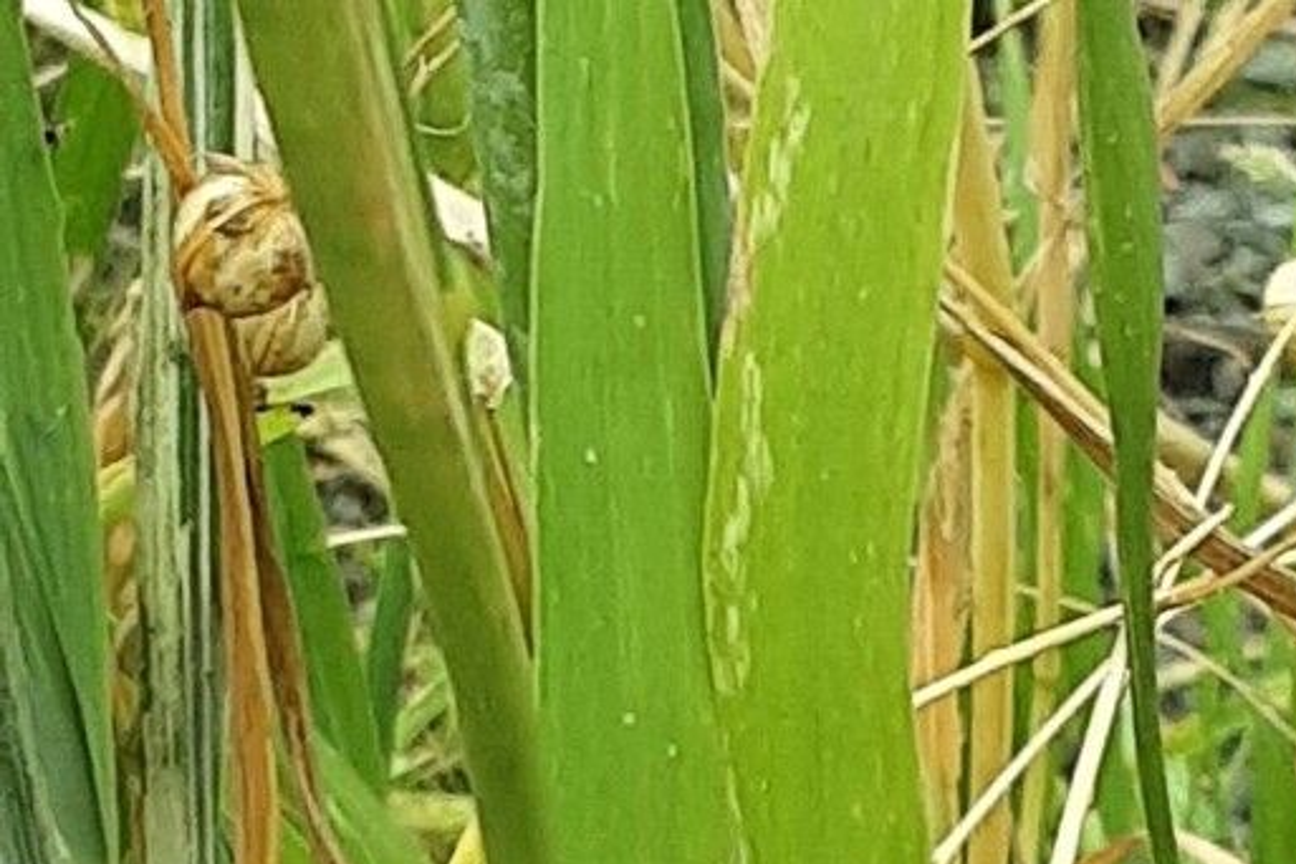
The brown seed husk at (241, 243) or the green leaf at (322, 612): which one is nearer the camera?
the brown seed husk

